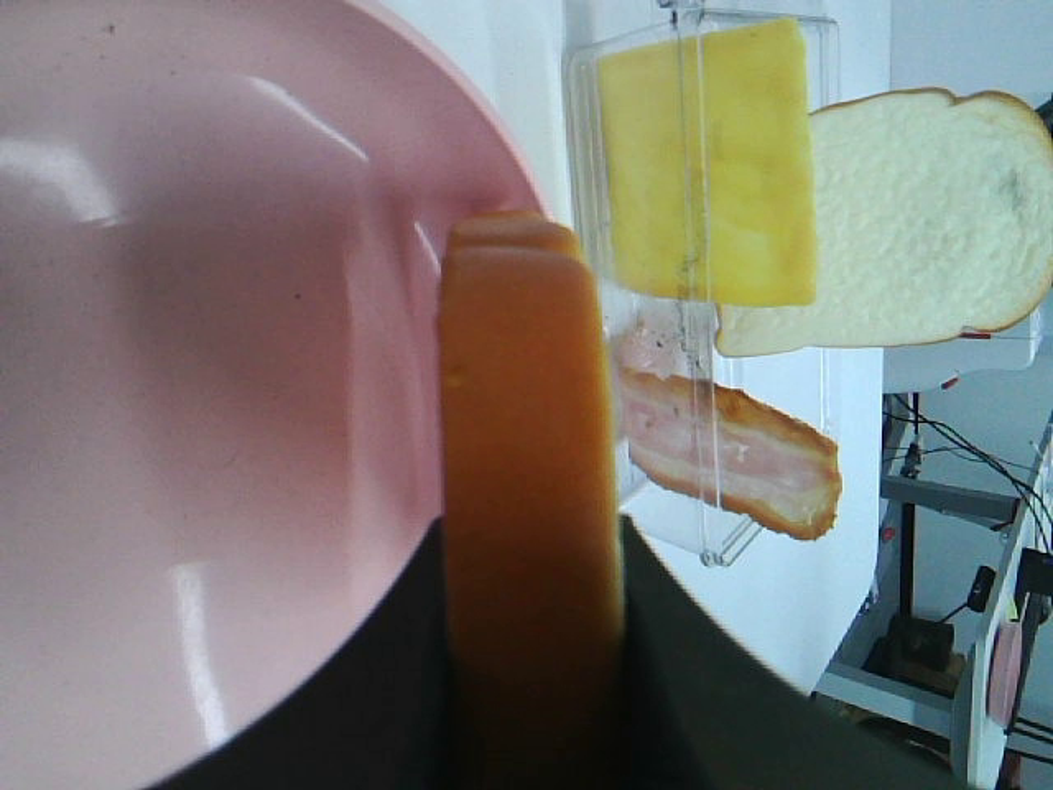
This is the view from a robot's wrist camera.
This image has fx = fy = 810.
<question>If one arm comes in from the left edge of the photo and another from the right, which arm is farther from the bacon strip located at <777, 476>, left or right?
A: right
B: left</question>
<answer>B</answer>
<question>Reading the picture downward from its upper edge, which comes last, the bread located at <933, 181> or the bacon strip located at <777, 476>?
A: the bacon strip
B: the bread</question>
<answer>A</answer>
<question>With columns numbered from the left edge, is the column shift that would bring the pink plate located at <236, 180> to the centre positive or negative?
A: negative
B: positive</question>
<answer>B</answer>
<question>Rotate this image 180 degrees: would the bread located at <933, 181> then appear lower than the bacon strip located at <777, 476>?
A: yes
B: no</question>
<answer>A</answer>
